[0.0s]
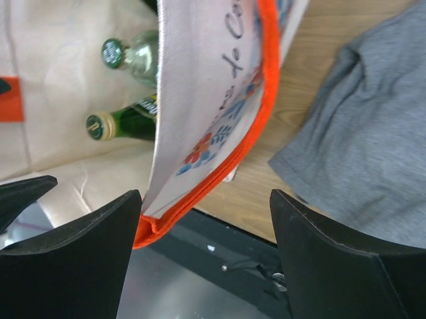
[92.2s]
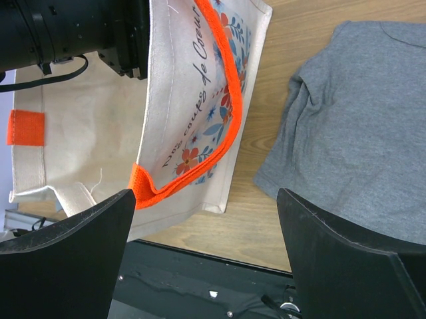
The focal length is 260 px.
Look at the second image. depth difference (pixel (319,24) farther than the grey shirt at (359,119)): 65 millimeters.
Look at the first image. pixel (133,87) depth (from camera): 337 millimeters.
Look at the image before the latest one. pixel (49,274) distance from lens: 67 millimeters.
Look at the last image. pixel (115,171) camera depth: 381 millimeters.
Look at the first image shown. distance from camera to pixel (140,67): 261 millimeters.
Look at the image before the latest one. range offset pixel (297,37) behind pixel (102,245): 219 millimeters.
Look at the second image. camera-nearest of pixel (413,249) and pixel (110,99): Pixel (413,249).
